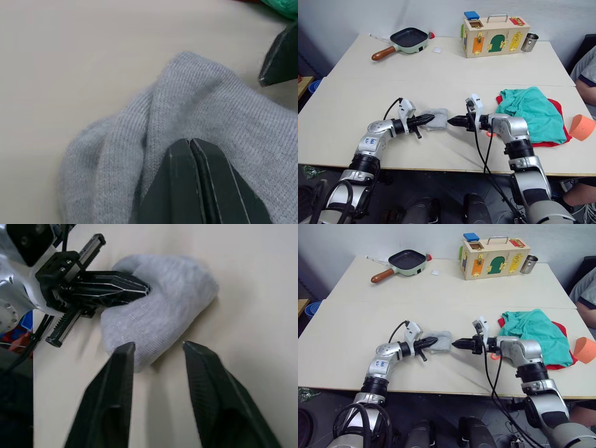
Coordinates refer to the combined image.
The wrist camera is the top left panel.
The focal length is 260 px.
[request] depth of the socks @ (247, 140)
Answer in a sentence.
[reply] The distance between the lens and the socks @ (247, 140) is 9.9 centimeters.
[request] What's the as-the-crow-flies distance from the socks @ (247, 140) to the point at (52, 207)? Answer in a sentence.
[reply] The actual distance between the socks @ (247, 140) and the point at (52, 207) is close to 7.5 centimeters.
[request] How far from the camera would you say the point at (147, 133) is? Answer in a sentence.
[reply] The distance from the camera to the point at (147, 133) is 9.7 centimeters.
[request] How long would a straight line from the point at (217, 103) to the point at (269, 107) be? Answer in a sentence.
[reply] A string stretched from the point at (217, 103) to the point at (269, 107) would measure 2.2 centimeters.
